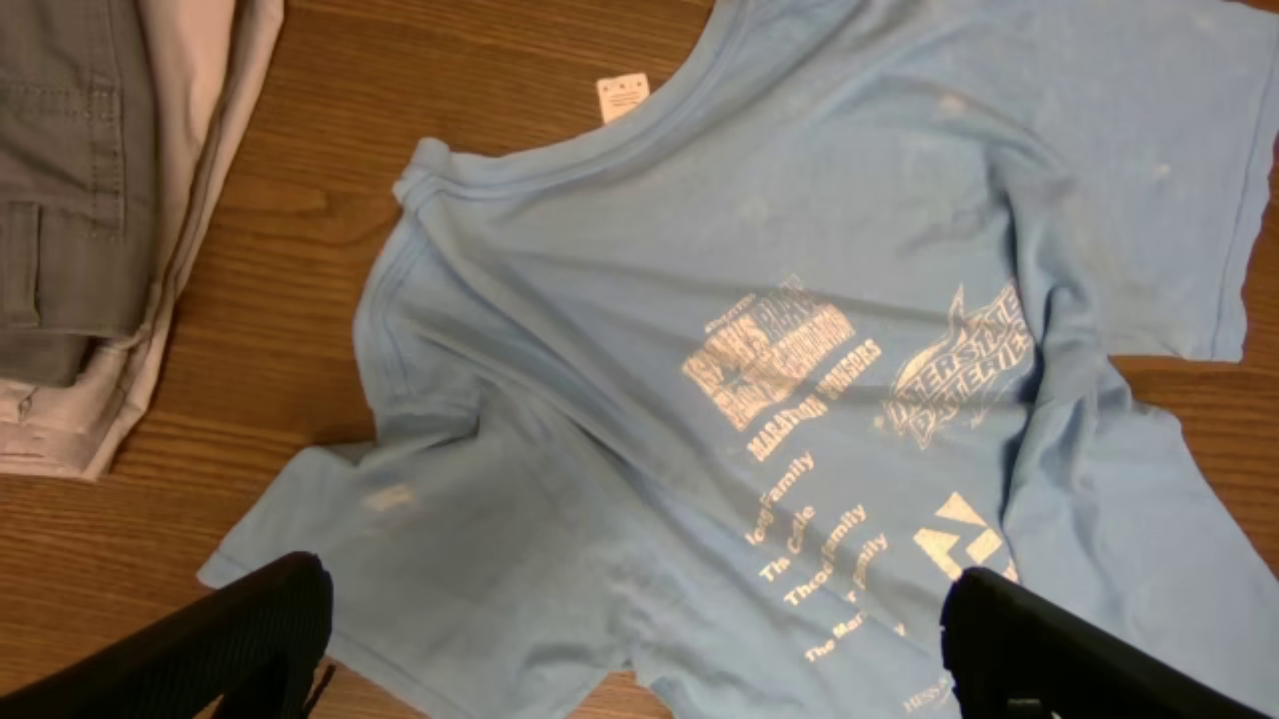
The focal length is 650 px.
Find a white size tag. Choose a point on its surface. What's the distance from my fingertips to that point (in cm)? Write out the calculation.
Where the fingertips would meet: pixel (636, 591), depth ≈ 9.5 cm
White size tag: pixel (624, 90), depth ≈ 33.4 cm
Forward = object depth - fingertip depth = 33.4 - 9.5 = 23.9 cm
Right of the fingertips ≈ -0.9 cm
Down from the fingertips ≈ -17.4 cm
Distance = sqrt(forward^2 + right^2 + down^2) = sqrt(23.9^2 + (-0.9)^2 + (-17.4)^2) = 29.6 cm
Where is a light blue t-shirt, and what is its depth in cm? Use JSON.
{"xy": [744, 320], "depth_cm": 34.4}
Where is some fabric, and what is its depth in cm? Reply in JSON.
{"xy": [210, 38], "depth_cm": 28.0}
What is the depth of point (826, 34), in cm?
34.3
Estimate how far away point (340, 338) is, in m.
0.325
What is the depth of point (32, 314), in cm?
23.7
